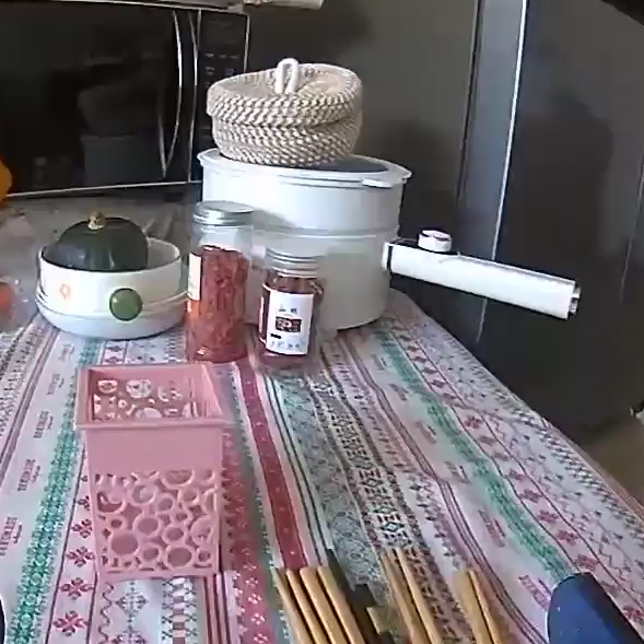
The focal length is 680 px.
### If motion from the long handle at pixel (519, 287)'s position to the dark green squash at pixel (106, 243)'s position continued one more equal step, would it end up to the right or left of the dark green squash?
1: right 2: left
2

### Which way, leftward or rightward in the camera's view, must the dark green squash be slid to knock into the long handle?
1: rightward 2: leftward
1

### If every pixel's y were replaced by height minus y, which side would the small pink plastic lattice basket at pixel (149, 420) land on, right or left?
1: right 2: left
2

